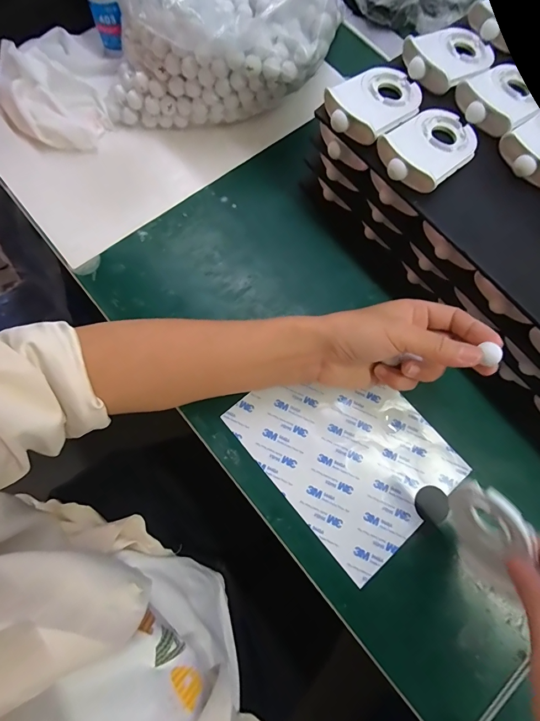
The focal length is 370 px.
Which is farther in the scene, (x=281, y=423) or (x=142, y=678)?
(x=281, y=423)

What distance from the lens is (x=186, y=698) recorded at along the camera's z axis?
0.745ft

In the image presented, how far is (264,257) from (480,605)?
13.79 inches

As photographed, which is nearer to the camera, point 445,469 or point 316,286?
point 445,469

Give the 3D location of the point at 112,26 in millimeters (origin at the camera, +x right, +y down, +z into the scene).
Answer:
(-172, -366, 401)

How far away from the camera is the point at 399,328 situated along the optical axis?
0.249 metres

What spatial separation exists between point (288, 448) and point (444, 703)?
0.704 feet

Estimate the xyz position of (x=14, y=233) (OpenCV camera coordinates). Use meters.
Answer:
(-0.458, -0.228, 0.656)

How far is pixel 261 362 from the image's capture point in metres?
0.276

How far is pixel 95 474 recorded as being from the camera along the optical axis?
1.569 ft

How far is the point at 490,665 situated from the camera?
0.276 meters

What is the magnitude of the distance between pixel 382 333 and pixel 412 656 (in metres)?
0.245

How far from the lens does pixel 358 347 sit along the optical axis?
258 millimetres

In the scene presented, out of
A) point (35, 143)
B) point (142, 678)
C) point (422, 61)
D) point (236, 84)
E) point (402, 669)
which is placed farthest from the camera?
point (35, 143)

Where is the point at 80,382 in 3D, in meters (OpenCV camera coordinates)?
(-0.135, 0.016, 0.262)

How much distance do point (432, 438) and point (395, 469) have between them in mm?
45

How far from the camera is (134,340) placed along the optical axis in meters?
0.270

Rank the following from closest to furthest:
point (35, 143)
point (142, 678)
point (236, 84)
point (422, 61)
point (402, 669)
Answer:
point (142, 678), point (402, 669), point (422, 61), point (236, 84), point (35, 143)

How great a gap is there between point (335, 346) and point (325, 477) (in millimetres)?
117

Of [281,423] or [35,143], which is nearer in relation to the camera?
[281,423]

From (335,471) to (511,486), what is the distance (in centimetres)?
15.3

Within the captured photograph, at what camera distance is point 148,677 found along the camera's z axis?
225 mm

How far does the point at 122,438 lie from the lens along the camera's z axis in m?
0.493
